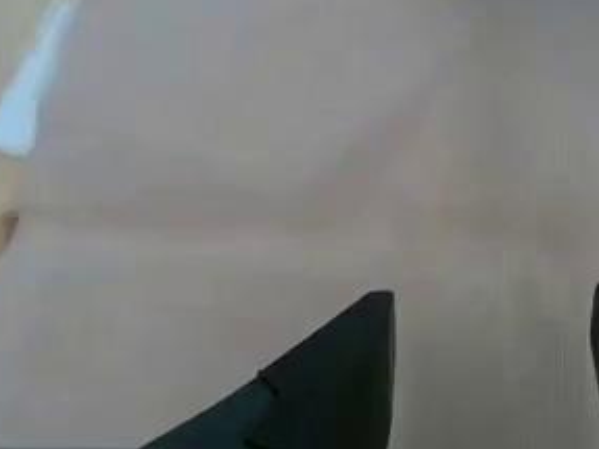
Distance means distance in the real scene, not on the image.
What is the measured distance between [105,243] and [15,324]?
0.083 feet

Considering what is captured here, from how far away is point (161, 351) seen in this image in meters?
0.15

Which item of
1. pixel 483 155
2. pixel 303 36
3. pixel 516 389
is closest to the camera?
pixel 516 389

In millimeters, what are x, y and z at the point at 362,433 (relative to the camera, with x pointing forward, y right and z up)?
(75, 7, -23)

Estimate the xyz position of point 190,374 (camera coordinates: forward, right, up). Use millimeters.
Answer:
(143, -21, -30)

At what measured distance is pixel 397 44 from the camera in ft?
0.51

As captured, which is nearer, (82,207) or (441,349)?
(441,349)

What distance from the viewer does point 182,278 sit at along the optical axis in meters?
0.15

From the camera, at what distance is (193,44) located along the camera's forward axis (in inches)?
7.14

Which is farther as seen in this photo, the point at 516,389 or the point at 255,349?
the point at 255,349

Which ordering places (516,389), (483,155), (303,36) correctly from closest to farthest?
(516,389) < (483,155) < (303,36)

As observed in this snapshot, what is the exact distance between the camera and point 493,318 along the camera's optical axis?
123 mm

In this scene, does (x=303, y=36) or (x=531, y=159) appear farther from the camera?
(x=303, y=36)

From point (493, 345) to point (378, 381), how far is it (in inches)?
1.86

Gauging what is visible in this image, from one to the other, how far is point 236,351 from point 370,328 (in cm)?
6.2

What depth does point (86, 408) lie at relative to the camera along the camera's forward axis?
5.87 inches

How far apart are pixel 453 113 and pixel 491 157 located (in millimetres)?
14

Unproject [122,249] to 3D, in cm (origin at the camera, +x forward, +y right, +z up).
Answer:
(16.2, -3.8, -0.5)

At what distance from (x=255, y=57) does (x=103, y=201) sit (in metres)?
0.05

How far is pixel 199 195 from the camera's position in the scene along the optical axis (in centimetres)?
15.9

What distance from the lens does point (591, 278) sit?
4.68 inches

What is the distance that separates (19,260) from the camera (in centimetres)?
17.2

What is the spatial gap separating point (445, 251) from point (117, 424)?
0.241ft
